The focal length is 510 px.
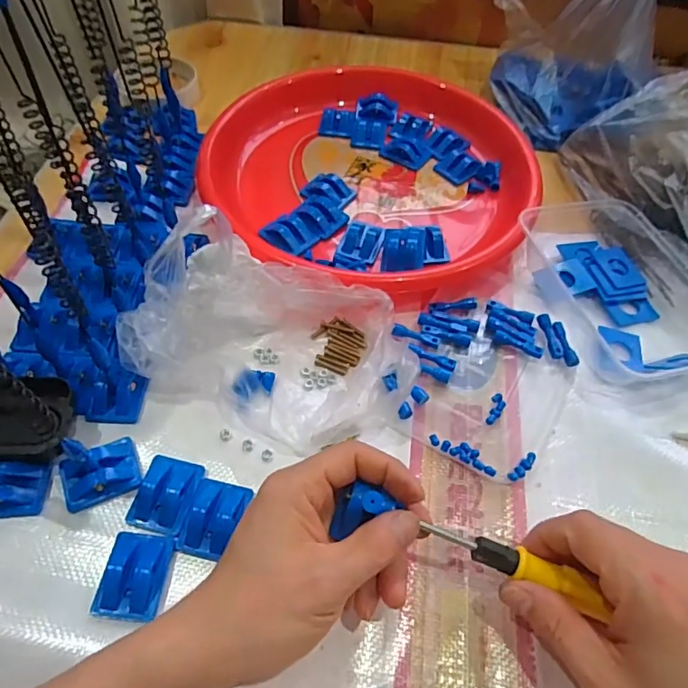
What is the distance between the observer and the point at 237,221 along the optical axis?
0.434 meters

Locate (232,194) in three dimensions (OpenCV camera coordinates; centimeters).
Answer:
(-9.9, -13.3, 45.4)

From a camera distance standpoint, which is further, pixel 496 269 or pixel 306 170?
pixel 306 170

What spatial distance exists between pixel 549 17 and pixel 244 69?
343 mm

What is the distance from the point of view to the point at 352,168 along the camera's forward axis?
501 mm

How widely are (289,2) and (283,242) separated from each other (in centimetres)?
44.4

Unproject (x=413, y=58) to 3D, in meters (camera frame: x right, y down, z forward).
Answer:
(0.087, -0.361, 0.647)

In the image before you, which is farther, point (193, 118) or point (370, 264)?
point (193, 118)

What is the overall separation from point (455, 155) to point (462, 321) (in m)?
0.200

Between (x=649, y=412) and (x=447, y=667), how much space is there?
22.4 centimetres

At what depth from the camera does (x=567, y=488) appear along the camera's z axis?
32.8 centimetres

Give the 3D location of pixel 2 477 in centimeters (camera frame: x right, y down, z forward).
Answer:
(-20.3, 7.9, 30.5)

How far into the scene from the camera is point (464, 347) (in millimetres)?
383

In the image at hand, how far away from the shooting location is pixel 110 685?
8.36 inches

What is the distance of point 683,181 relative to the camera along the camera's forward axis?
0.406 meters

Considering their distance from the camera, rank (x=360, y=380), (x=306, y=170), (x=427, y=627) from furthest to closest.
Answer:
1. (x=306, y=170)
2. (x=360, y=380)
3. (x=427, y=627)

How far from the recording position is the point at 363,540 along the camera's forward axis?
243 millimetres

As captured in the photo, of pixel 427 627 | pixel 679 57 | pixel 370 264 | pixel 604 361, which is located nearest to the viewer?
pixel 427 627

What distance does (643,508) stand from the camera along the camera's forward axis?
1.072 ft

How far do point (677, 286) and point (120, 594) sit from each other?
0.450 metres

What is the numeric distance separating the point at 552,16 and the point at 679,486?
1.532 feet

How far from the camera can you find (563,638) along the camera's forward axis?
241 mm
